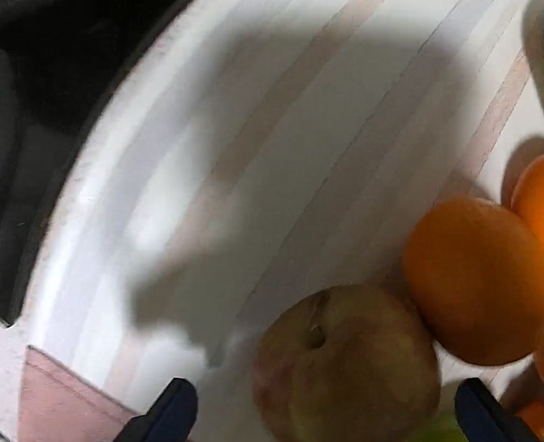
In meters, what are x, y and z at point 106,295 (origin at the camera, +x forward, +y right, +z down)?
(0.133, -0.075, 0.030)

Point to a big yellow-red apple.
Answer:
[349, 372]

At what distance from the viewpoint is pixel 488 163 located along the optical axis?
13.8 cm

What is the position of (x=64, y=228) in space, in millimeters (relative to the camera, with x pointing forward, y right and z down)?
(131, -96, -1)

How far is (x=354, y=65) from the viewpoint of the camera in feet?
0.440

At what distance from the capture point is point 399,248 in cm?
13.8

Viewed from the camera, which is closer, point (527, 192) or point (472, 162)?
point (527, 192)

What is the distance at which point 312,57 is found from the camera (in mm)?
133

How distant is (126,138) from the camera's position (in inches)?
5.16

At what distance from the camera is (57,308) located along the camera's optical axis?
0.434 ft

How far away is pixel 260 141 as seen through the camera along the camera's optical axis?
0.134m

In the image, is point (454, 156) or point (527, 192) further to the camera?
point (454, 156)

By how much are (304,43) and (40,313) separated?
175 millimetres

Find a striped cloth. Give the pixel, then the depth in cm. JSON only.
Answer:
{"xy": [267, 134], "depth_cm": 13.4}

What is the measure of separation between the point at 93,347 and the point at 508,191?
0.220 m

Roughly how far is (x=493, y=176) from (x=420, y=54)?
0.233 ft

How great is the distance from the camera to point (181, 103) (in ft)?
0.433

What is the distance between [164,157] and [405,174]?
0.103 metres
